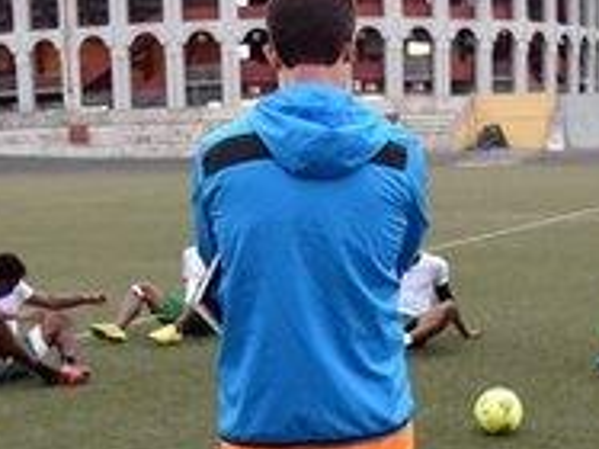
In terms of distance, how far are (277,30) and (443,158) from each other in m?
50.2

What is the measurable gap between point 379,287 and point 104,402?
6.72 meters

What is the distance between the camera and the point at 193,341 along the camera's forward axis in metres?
12.5

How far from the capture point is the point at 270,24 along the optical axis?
3.71 m

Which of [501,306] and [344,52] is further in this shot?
[501,306]

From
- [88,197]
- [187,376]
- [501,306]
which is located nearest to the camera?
[187,376]

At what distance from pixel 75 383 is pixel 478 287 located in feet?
21.6

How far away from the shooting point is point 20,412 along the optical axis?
996cm

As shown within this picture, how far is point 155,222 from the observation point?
27127mm

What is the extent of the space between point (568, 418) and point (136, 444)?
285 centimetres

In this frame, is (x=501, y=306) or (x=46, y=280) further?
(x=46, y=280)

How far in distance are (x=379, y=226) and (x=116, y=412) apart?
645 centimetres

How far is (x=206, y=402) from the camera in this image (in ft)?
33.0

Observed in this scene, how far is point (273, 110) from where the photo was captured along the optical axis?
364 centimetres

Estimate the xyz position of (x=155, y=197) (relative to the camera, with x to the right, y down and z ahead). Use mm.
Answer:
(-3673, -694, 35369)

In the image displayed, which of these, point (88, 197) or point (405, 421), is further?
point (88, 197)

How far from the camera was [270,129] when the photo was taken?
3619 millimetres

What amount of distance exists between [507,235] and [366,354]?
18.8 metres

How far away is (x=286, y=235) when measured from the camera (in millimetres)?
3617

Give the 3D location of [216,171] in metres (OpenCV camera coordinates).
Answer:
(-0.22, -0.14, 3.70)

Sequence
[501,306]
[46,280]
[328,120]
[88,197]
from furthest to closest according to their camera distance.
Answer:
[88,197] > [46,280] > [501,306] > [328,120]

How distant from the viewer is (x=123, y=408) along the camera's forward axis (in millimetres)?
9947

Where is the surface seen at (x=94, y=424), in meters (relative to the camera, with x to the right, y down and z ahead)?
(-1.40, 1.37, 9.48)
